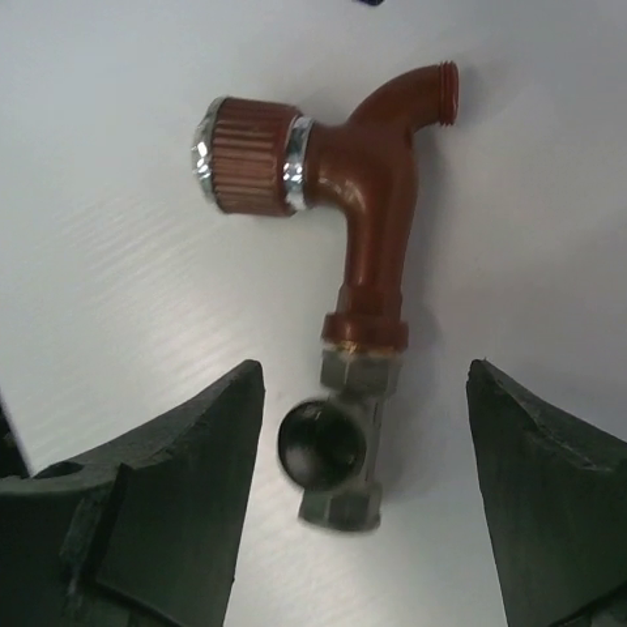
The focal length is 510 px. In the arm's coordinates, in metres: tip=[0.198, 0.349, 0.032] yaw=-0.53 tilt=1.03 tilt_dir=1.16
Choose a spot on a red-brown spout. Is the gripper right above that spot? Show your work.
Red-brown spout: at (267, 162)
Going straight down, the gripper lands at: (367, 370)
Offset right in the image ≈ -0.030 m
Offset up in the image ≈ 0.065 m
Image right, in the arm's axes = (cos(yaw), sin(yaw)) = (cos(-0.53), sin(-0.53)) = (0.863, -0.506)
Image up, in the arm's axes = (-sin(yaw), cos(yaw)) = (0.506, 0.863)
Move = offset right × image right + offset up × image up = -0.030 × (0.863, -0.506) + 0.065 × (0.506, 0.863) = (0.007, 0.071) m
Goal = tip + move = (0.198, 0.349) + (0.007, 0.071) = (0.205, 0.420) m
Distance to move = √(0.007² + 0.071²) = 0.071 m
Lined up (within 0.02 m)? 0.071 ≥ 0.02, so no
